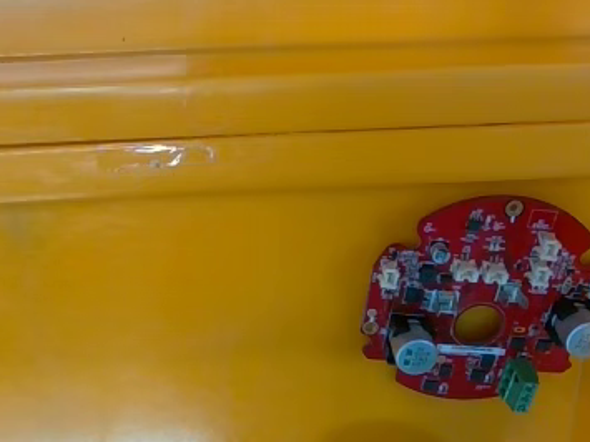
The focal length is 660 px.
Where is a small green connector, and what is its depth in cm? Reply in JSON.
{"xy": [519, 381], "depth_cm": 25.5}
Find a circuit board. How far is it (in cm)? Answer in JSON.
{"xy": [519, 263], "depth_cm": 24.0}
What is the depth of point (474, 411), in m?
0.28
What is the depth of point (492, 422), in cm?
27.8
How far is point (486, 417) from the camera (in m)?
0.28
